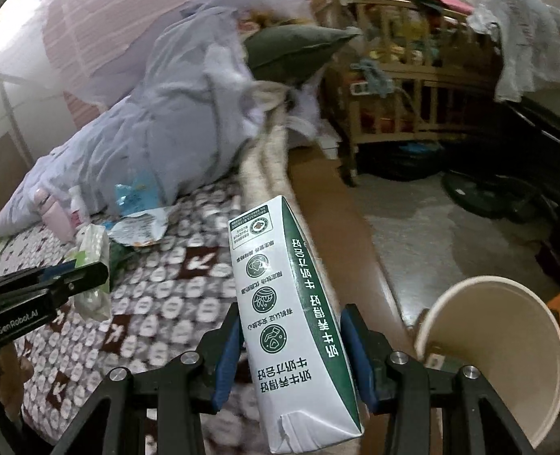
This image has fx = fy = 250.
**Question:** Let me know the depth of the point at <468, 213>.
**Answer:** 33 in, roughly.

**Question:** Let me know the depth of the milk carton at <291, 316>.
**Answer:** 4 in, roughly.

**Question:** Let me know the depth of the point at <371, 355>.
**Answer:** 3 in, roughly.

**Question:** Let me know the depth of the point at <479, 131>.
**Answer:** 34 in, roughly.

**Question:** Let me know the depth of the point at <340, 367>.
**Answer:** 3 in, roughly.

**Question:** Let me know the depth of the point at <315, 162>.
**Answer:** 16 in, roughly.

